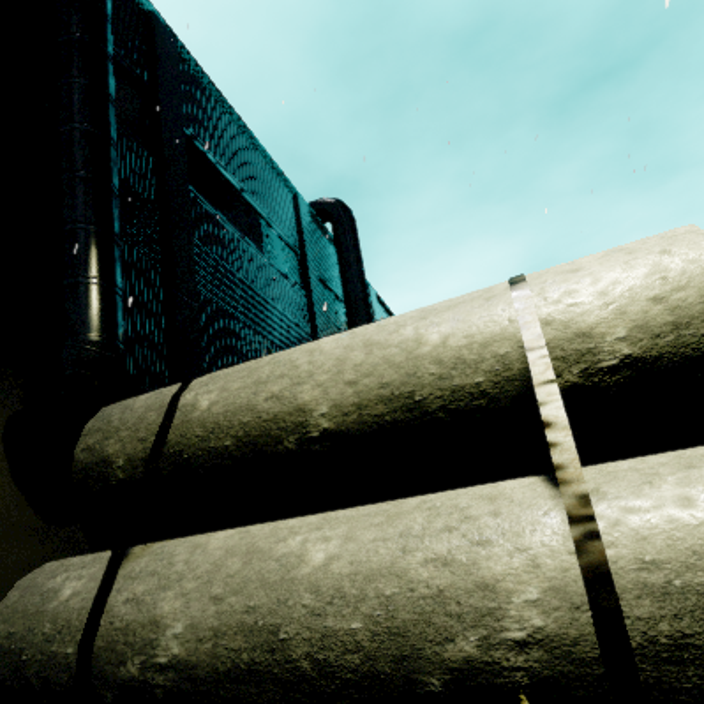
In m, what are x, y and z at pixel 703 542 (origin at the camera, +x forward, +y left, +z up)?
(2.60, -1.54, -0.85)

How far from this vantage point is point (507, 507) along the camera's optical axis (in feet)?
10.4

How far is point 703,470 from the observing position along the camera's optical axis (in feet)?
9.72

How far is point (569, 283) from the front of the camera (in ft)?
14.0

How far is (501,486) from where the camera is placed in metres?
3.47

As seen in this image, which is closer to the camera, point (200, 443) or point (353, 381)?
point (353, 381)

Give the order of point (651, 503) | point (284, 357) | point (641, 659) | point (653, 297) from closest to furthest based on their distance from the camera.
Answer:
point (641, 659), point (651, 503), point (653, 297), point (284, 357)

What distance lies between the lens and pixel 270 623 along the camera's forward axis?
3045 millimetres

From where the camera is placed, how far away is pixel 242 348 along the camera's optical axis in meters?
14.1

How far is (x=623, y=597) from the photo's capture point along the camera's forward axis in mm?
2543

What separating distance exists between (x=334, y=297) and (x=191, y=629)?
20539mm

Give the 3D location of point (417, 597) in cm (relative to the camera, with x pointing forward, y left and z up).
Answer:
(286, -34, -128)

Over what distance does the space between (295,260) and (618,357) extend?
56.1 ft

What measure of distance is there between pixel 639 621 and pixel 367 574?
1295mm

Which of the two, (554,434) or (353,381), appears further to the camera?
(353,381)

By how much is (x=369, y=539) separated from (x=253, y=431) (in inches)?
65.2

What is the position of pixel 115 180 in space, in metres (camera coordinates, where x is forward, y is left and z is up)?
(8.41, 3.52, 2.52)

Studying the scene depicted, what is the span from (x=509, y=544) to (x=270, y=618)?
1388 mm

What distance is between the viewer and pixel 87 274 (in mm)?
7334

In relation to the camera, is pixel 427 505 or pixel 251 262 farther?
pixel 251 262

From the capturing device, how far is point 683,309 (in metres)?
3.80

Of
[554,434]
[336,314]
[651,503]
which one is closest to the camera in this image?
[651,503]

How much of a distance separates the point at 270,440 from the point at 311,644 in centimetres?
188
